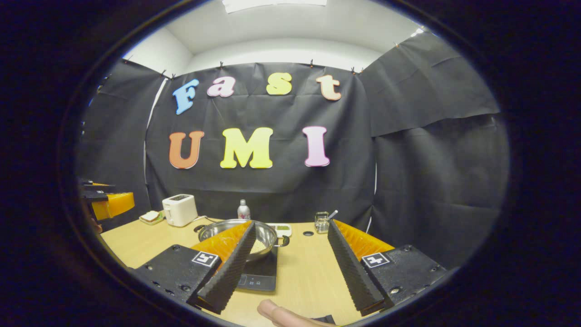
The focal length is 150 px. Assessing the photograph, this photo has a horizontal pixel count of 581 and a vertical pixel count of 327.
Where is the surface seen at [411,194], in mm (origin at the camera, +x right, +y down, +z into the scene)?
(662, 170, 585)

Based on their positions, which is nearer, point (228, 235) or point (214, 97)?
point (228, 235)

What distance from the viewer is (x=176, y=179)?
82.3 cm

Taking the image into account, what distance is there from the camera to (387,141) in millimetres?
787

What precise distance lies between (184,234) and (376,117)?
143.1 cm

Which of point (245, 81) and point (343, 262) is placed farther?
point (245, 81)

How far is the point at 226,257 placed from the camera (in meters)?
0.08

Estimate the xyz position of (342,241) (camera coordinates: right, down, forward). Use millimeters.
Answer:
(43, 71, 103)

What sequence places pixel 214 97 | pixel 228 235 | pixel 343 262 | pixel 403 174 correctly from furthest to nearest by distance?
pixel 214 97 > pixel 403 174 > pixel 228 235 > pixel 343 262

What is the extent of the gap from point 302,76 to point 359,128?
67.0 cm

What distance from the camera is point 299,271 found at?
0.35m

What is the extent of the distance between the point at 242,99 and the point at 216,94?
242 millimetres

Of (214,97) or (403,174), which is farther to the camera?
(214,97)

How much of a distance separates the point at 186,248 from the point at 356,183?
1.00 meters

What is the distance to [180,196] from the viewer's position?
67.8 centimetres

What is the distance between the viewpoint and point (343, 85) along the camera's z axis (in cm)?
96.8

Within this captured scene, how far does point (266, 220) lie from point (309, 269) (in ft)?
1.98

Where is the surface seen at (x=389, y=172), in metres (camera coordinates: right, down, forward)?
(0.621, 0.042, 0.779)

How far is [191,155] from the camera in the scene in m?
0.87

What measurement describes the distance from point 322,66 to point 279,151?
973 mm

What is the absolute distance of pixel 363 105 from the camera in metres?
0.94

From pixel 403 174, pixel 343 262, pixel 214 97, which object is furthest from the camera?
pixel 214 97

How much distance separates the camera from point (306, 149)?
0.95 m
